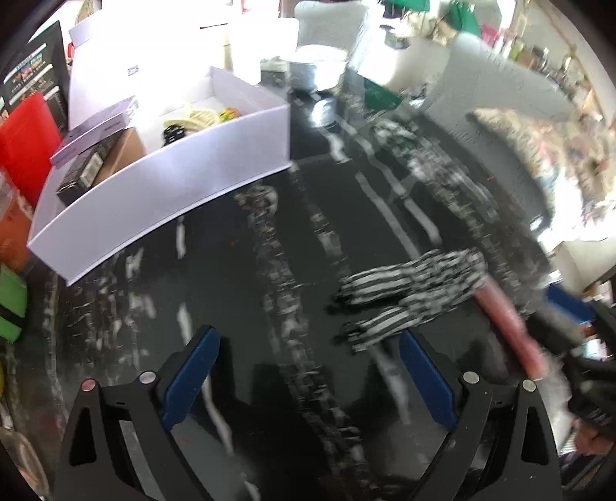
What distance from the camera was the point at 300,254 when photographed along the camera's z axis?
0.15m

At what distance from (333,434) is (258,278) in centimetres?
10.0

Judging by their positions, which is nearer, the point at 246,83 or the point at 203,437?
the point at 203,437

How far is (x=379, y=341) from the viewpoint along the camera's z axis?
4.93 inches

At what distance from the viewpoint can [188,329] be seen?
121 mm

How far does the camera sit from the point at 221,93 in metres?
0.24

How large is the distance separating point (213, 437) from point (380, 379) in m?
0.10

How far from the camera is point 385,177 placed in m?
0.19

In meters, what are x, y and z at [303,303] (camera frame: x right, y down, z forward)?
(-0.002, 0.024, 0.134)

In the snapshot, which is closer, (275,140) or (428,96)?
(275,140)

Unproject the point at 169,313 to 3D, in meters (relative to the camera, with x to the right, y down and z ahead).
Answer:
(-0.083, 0.032, 0.124)

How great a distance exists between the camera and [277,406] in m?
0.10

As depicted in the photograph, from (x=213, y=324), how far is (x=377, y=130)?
0.26 meters

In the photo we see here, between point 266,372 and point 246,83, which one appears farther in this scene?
point 246,83

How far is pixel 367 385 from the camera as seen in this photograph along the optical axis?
112mm

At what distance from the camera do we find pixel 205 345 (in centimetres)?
9.7

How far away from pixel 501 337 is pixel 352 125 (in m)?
0.26

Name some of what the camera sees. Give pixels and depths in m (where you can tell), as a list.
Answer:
- open white box (185, 193): 0.149 m
- tube (508, 328)
